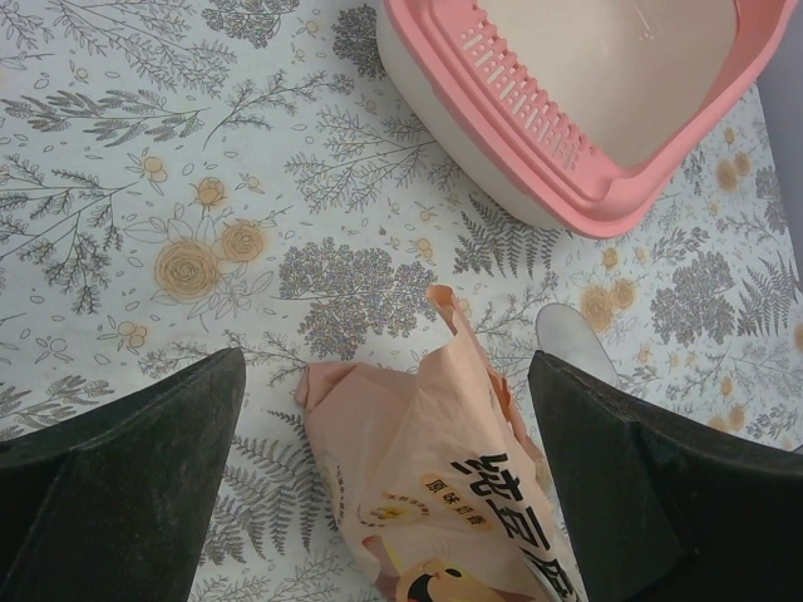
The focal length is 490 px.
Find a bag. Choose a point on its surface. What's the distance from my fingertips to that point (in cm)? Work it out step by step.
Where the fingertips would meet: at (387, 365), depth ≈ 14.9 cm
Bag: at (428, 458), depth ≈ 21.1 cm
Forward = object depth - fingertip depth = 21.1 - 14.9 = 6.2 cm
Right of the fingertips ≈ 1.7 cm
Down from the fingertips ≈ 4.8 cm
Total distance = sqrt(forward^2 + right^2 + down^2) = sqrt(6.2^2 + 1.7^2 + 4.8^2) = 8.0 cm
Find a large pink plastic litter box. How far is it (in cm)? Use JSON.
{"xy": [550, 132], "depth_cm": 34.7}
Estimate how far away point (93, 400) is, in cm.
29.3
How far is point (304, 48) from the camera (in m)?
0.369
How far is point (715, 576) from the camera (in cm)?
6.8
